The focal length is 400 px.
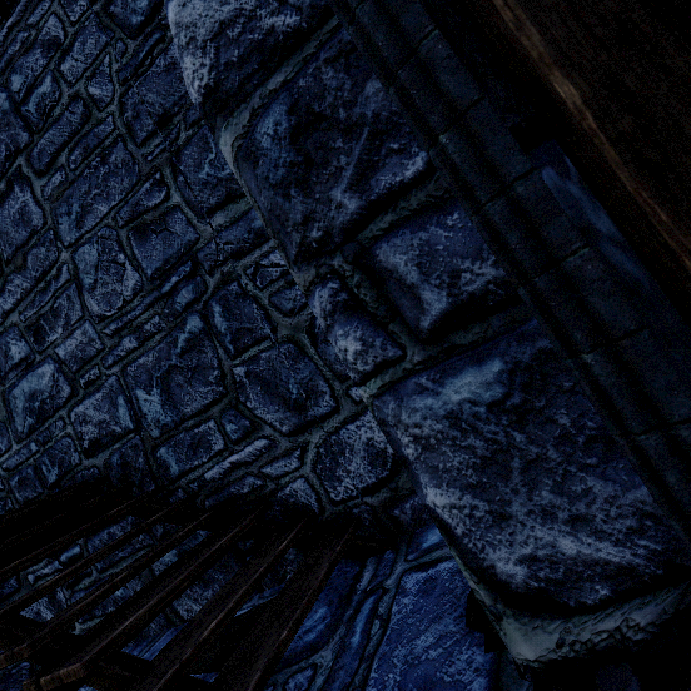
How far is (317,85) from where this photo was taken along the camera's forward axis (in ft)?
4.44

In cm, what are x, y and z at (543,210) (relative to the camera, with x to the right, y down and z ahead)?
(39, -26, 80)

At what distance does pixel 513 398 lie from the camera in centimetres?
123

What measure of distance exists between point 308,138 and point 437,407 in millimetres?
1015

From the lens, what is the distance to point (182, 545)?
379 cm

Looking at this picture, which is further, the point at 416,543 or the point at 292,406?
the point at 292,406

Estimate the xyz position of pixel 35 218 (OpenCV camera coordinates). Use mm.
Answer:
(-3284, -1344, 4132)

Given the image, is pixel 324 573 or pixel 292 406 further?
pixel 292 406

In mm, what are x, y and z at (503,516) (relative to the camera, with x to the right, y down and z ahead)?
(489, 529, 1262)

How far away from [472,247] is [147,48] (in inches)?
155

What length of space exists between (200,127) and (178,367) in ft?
6.94

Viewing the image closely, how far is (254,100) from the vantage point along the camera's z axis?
4.71 feet

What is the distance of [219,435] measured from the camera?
140 inches

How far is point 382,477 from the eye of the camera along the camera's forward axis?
308 cm

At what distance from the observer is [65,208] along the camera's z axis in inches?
157

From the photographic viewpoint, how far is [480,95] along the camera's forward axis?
2.69 feet

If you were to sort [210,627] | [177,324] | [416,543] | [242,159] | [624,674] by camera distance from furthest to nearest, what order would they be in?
[177,324], [416,543], [210,627], [242,159], [624,674]

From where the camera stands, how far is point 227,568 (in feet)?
11.9

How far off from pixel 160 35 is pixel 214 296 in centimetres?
235

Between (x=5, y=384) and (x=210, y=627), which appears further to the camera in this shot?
(x=5, y=384)

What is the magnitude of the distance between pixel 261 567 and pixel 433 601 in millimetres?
1096

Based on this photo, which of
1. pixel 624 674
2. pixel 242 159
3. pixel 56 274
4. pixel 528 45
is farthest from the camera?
pixel 56 274

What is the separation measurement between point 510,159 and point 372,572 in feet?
8.95
